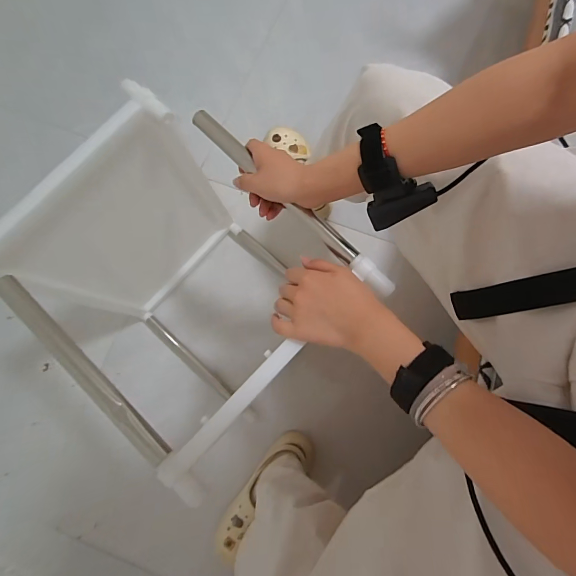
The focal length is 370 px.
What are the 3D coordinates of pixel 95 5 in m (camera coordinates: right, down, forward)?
(-0.593, -0.878, 1.124)

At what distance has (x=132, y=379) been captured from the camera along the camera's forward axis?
83.4 cm

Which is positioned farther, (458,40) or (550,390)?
(458,40)

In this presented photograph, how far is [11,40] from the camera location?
109.5 cm

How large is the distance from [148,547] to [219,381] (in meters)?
0.312

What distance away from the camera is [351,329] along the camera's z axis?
0.345 meters

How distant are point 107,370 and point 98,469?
194mm

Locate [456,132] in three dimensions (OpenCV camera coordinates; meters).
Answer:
(0.136, -0.126, 0.280)

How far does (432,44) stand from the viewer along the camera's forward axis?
1140 millimetres

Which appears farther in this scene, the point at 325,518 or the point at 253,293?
the point at 253,293

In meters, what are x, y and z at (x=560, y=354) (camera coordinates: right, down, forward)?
(0.243, 0.057, 0.318)

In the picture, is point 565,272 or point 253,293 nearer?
point 565,272

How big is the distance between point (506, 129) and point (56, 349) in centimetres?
47.1

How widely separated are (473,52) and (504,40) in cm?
9.7

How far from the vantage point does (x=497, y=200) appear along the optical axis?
36.4 centimetres

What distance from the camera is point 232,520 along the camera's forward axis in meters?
0.701

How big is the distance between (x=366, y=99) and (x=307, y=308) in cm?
27.7

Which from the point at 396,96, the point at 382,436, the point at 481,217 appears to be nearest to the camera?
the point at 481,217

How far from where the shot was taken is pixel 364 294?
353mm

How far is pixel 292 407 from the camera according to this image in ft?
3.126

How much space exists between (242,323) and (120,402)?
1.466 feet

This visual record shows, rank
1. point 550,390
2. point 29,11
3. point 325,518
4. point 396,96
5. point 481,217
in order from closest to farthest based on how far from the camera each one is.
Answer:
point 550,390
point 481,217
point 396,96
point 325,518
point 29,11

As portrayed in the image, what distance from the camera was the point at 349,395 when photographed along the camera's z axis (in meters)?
0.883
